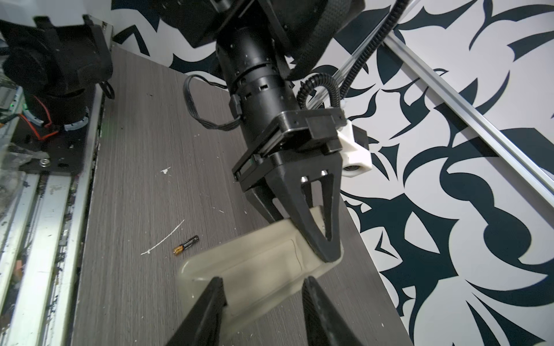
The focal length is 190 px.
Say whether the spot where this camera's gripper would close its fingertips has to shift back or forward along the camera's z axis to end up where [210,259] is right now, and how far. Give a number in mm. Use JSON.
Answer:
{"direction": "forward", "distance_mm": 24}

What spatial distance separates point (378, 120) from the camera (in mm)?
687

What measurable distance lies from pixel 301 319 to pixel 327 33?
1.401 feet

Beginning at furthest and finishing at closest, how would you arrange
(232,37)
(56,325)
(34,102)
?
(34,102) → (56,325) → (232,37)

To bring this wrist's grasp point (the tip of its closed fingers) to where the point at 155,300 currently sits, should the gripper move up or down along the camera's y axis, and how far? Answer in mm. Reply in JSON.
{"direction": "down", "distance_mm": 109}

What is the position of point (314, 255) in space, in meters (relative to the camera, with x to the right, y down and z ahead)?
(0.039, 0.058, 0.149)

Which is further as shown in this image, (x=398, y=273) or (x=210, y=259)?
(x=398, y=273)

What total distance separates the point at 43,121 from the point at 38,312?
0.762 ft

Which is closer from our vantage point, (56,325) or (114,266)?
(56,325)

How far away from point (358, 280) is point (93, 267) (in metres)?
0.581

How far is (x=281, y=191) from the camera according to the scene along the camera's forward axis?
0.460 feet

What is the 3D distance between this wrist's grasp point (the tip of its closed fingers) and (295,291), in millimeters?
56

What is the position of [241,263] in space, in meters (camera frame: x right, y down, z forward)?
(-0.014, 0.052, 0.123)

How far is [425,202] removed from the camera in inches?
22.52

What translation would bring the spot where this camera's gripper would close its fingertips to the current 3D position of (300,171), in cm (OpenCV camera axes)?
(2.7, -5.2, 4.7)

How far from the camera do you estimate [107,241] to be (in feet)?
0.877

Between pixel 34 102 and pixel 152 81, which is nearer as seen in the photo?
pixel 34 102

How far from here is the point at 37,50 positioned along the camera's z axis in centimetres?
20.9

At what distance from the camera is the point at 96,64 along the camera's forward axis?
25.1 centimetres

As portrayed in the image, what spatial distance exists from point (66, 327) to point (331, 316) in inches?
11.73

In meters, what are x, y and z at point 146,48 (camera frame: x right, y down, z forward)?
(-0.331, -0.334, 0.547)

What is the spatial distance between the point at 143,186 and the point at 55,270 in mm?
143

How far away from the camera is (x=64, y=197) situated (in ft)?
0.866

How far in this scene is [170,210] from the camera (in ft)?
1.109

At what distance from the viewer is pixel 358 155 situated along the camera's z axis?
0.657 feet

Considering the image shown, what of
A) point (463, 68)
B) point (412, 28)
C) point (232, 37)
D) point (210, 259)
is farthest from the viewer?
point (412, 28)

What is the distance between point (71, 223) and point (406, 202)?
0.782 meters
